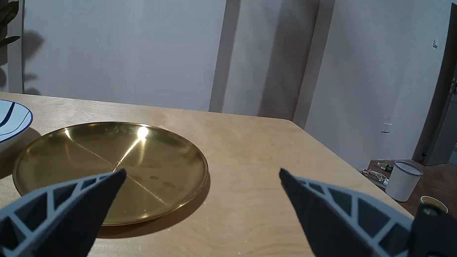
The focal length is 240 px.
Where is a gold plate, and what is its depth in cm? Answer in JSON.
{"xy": [167, 169], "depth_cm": 30.9}
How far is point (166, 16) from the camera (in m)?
1.419
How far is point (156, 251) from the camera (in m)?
0.193
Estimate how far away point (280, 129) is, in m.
0.541
